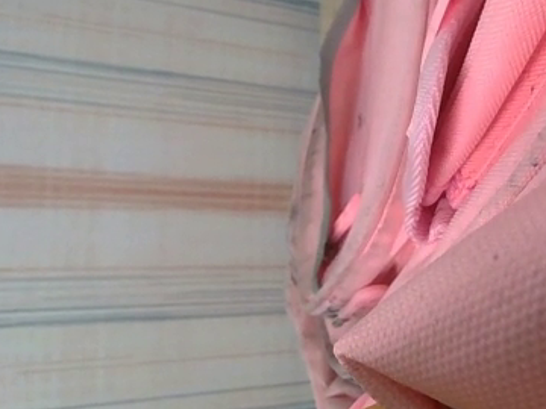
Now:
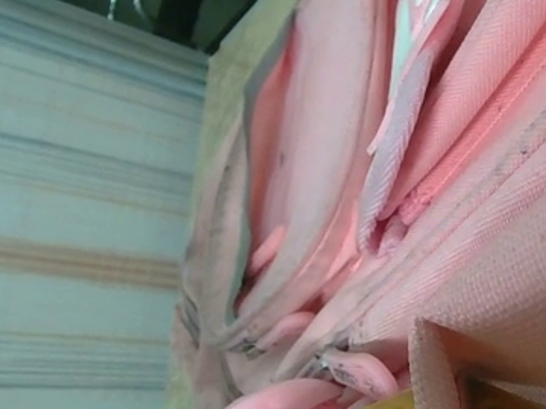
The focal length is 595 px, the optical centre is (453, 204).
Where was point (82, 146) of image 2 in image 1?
[205, 72]
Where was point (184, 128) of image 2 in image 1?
[301, 40]
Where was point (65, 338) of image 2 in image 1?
[220, 269]
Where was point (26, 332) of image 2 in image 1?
[185, 266]
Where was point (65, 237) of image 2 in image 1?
[204, 169]
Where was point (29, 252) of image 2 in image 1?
[174, 187]
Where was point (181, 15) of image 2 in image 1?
out of view
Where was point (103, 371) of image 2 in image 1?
[259, 298]
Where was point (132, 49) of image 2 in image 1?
out of view
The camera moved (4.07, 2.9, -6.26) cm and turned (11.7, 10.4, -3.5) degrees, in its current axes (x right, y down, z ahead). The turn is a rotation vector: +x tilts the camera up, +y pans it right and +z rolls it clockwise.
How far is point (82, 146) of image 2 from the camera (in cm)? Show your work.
Match in image 1: (205, 72)
Lens distortion: small
Corrected for the turn = (205, 72) rotated by (-11.7, -10.4, 3.5) degrees = (81, 170)
Shift in y = 170 - 146 = 24 px
Pixels from centre = 170 - 204 = -34 px
Depth = (focal length × move down - pixels from centre × move ahead) / shift = (595 × 2.9 - (-34) × (-6.26)) / 24 = (1725.5 - 212.84) / 24 = 1512.66 / 24 = 63.0 cm
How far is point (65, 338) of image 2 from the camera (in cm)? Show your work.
Match in image 1: (220, 269)
Lens distortion: small
Corrected for the turn = (220, 269) rotated by (-11.7, -10.4, 3.5) degrees = (61, 389)
Shift in y = 389 - 338 = 51 px
Pixels from centre = 389 - 204 = 185 px
Depth = (focal length × move down - pixels from centre × move ahead) / shift = (595 × 2.9 - 185 × (-6.26)) / 51 = (1725.5 - (-1158.1)) / 51 = 2883.6 / 51 = 56.5 cm
